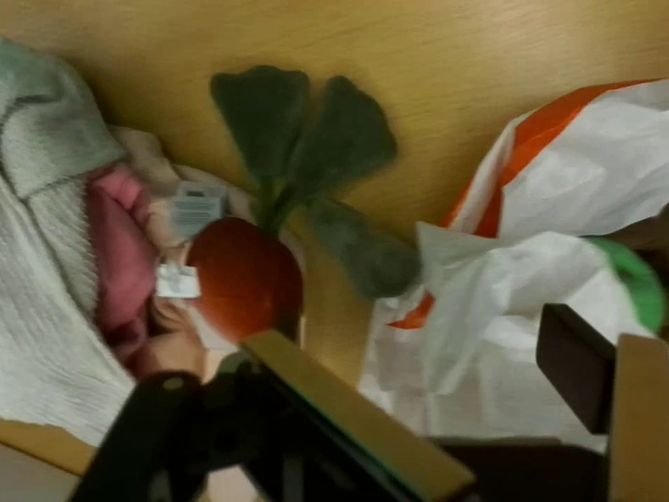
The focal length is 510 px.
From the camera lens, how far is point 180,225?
334 mm

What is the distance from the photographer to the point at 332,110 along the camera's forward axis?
33.0 centimetres

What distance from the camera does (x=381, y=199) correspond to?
361 millimetres

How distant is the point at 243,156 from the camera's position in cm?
32.8

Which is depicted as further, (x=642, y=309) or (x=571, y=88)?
(x=571, y=88)

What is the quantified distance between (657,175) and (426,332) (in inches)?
5.65

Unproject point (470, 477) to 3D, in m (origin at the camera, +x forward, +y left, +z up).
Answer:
(0.074, -0.020, -0.033)

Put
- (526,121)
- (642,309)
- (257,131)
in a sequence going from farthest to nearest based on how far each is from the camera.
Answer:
(257,131) > (526,121) > (642,309)

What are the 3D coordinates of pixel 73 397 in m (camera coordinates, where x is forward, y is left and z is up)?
(0.330, 0.170, -0.096)

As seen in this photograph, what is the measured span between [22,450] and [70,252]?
23.7 cm

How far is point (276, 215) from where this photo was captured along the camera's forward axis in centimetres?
31.8

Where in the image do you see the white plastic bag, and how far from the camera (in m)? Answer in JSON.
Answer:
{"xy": [493, 376], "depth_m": 0.252}

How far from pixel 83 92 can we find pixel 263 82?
0.12 meters

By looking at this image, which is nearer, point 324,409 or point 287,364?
point 324,409

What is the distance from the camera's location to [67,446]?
0.42 meters

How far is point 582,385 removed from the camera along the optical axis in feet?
0.46

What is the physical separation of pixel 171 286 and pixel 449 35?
0.23 meters

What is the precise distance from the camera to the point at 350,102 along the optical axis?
0.33m
